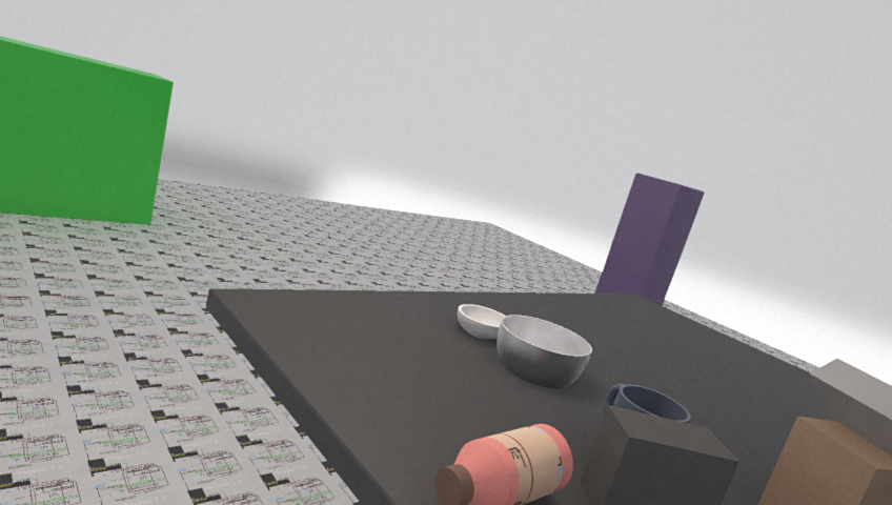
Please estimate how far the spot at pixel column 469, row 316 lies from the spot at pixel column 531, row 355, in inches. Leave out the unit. 7.4
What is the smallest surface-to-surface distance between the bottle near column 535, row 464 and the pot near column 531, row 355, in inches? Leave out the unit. 7.7
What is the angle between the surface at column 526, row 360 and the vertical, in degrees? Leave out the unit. 9
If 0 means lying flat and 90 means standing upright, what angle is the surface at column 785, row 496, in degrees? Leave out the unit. 90
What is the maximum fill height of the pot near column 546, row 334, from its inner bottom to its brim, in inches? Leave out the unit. 1.8
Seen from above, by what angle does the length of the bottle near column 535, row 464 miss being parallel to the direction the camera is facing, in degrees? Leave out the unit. 46
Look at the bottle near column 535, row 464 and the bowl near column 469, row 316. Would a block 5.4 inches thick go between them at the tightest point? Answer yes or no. yes
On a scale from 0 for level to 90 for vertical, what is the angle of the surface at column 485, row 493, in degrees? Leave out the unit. 84
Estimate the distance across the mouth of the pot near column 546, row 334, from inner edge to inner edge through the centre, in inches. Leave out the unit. 4.8
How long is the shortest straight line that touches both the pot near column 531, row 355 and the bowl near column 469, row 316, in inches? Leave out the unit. 0.4
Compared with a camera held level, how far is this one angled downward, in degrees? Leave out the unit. 12
